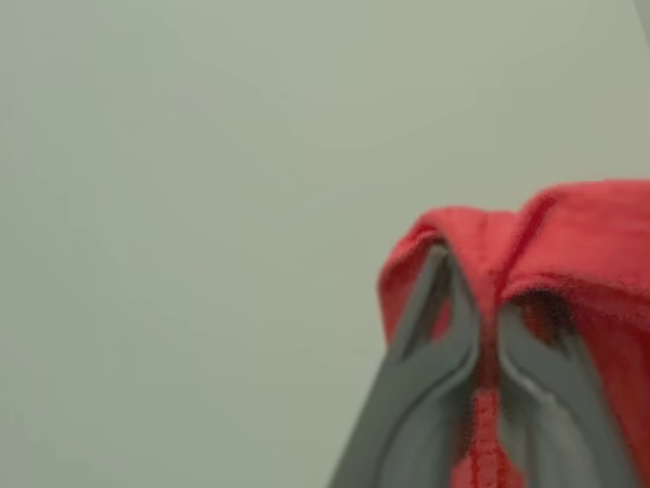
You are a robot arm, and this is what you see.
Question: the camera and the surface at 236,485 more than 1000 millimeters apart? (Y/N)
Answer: N

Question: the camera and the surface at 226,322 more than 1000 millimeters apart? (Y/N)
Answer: N

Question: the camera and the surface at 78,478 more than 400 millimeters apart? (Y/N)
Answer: Y

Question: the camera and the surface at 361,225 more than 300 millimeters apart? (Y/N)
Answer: Y

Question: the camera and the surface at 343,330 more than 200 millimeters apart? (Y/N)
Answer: Y

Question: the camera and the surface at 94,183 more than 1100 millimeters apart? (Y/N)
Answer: N

